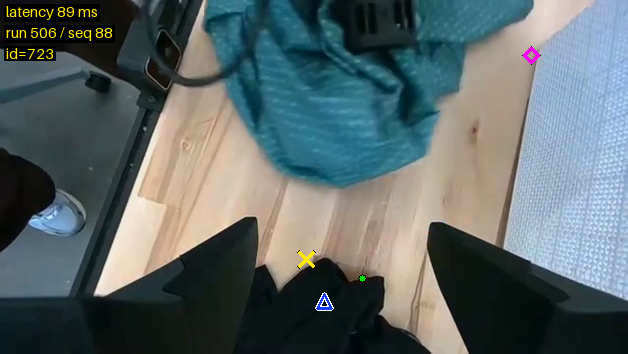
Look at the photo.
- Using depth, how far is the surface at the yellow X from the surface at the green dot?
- 5.9cm.
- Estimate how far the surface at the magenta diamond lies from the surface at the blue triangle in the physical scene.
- 35.0cm.
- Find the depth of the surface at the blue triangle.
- 29.2cm.
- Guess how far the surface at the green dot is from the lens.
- 31.2cm.
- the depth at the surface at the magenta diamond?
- 35.3cm.
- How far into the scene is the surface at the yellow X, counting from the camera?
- 30.9cm.
